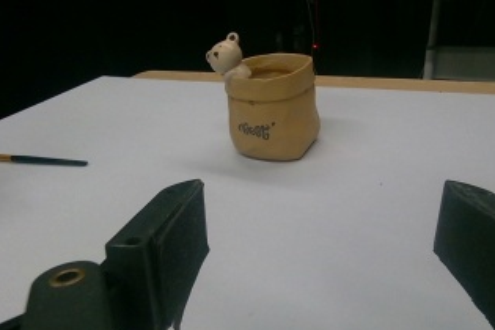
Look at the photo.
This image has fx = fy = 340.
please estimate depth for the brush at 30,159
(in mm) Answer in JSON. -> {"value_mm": 382}
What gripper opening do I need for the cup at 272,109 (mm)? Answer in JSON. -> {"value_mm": 75}
